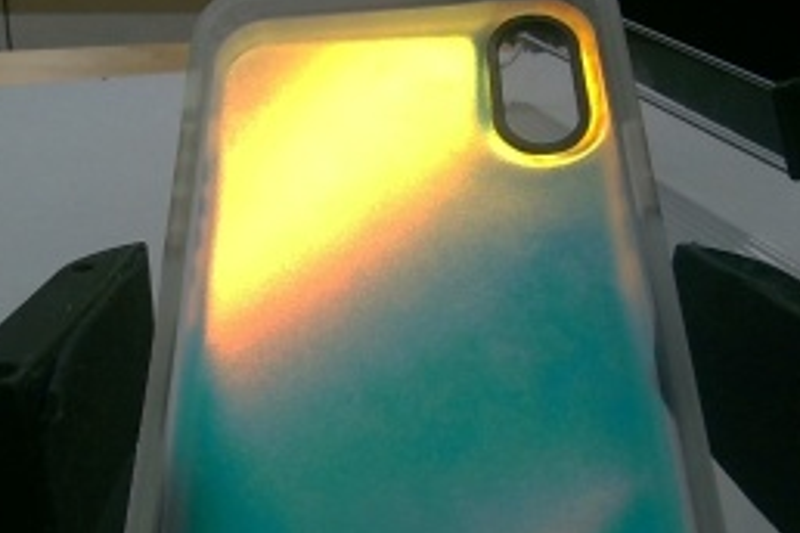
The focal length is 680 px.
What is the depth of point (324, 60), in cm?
10.2
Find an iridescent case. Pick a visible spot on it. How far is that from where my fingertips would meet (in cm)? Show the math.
Where the fingertips would meet: pixel (398, 288), depth ~ 11.2 cm
Iridescent case: pixel (423, 481), depth ~ 7.9 cm
Forward = object depth - fingertip depth = 7.9 - 11.2 = -3.3 cm
Right of the fingertips ~ 0.0 cm
Down from the fingertips ~ 2.2 cm
Distance = sqrt(forward**2 + right**2 + down**2) = sqrt((-3.3)**2 + 0.0**2 + 2.2**2) = 4.0 cm
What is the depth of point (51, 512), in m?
0.07
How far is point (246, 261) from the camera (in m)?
0.09
